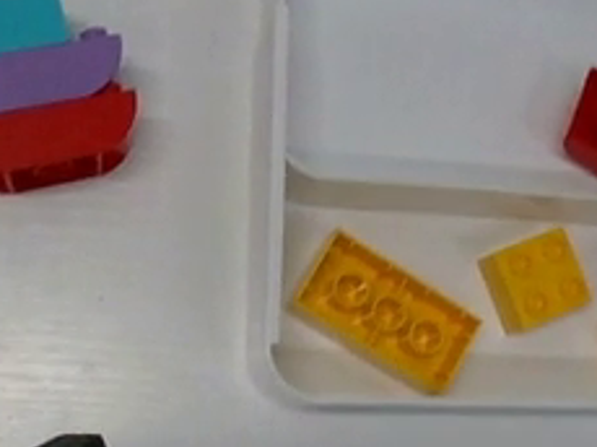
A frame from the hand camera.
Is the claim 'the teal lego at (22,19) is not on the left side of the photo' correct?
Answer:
no
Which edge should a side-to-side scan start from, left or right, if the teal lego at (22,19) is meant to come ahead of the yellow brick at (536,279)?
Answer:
left
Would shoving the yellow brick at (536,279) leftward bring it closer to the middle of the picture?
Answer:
yes
